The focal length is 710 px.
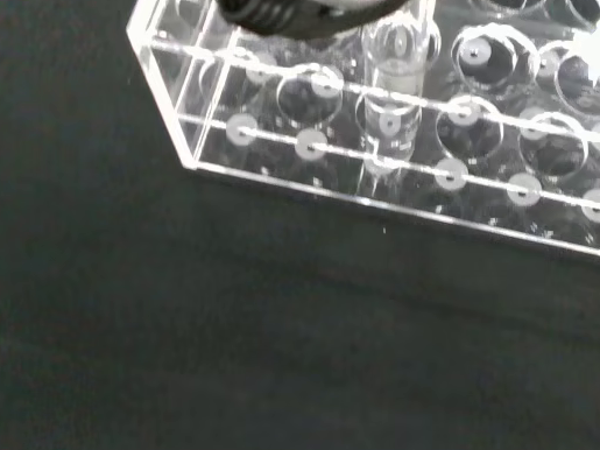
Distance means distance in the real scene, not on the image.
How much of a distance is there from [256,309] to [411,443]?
61 mm

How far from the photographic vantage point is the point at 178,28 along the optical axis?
7.38 inches

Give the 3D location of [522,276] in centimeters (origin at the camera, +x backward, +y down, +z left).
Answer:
(-22.6, 1.7, -7.1)

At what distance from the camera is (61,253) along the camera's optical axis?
23.2 centimetres

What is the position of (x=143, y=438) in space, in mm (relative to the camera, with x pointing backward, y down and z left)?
(-212, 62, 45)

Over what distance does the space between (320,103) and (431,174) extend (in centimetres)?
4.4

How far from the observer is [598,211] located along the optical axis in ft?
0.747

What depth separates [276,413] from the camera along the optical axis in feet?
0.699

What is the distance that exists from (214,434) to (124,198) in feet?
0.269

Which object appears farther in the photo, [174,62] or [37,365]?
[37,365]

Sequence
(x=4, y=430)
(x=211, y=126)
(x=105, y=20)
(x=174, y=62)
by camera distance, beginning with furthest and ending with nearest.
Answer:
(x=105, y=20) > (x=211, y=126) > (x=4, y=430) > (x=174, y=62)

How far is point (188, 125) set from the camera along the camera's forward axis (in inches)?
8.79

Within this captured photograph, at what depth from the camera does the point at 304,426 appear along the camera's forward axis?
0.212 metres

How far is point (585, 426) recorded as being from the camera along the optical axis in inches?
8.25

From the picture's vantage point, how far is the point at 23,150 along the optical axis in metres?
0.245

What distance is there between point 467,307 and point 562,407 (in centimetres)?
3.9

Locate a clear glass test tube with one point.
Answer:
(394, 65)

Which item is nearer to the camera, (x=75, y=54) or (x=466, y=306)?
(x=466, y=306)
